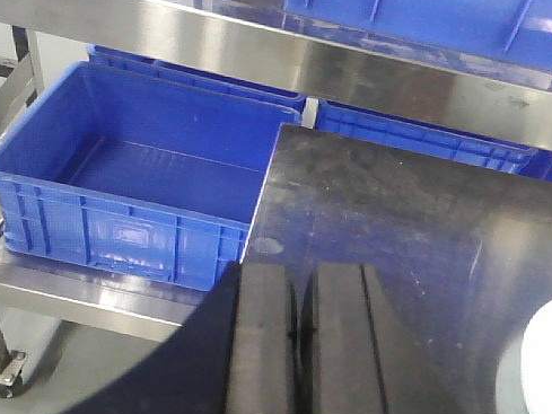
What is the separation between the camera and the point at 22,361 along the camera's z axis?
1.130 metres

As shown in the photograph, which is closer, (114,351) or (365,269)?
(365,269)

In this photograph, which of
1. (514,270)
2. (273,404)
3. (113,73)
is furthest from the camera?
(113,73)

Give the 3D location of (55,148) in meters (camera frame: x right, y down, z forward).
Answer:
(-0.383, -0.103, 0.983)

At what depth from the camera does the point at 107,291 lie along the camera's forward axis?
2.861 ft

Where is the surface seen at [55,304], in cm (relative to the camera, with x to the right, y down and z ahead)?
(-33.0, 14.5, 86.0)

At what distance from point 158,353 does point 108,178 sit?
39.34 inches

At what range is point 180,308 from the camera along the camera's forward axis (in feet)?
2.853

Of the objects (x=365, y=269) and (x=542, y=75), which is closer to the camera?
(x=365, y=269)

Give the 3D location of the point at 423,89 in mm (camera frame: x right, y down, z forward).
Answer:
(132, -105, 495)

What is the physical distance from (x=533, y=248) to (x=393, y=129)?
430 millimetres

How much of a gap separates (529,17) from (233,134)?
64.7cm

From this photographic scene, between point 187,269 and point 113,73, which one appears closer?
point 187,269

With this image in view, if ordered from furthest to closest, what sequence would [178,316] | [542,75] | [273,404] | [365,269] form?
[178,316] > [542,75] > [365,269] > [273,404]

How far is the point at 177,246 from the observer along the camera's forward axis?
2.749 feet

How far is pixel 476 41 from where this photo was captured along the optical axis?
52.4 cm

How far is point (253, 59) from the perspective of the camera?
504mm

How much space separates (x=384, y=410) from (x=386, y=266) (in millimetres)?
378

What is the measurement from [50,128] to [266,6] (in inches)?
22.32

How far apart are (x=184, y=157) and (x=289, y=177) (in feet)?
2.113

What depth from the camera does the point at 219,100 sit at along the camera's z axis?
40.27 inches

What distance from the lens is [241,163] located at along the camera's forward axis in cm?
111.1

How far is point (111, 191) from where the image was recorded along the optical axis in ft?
3.334
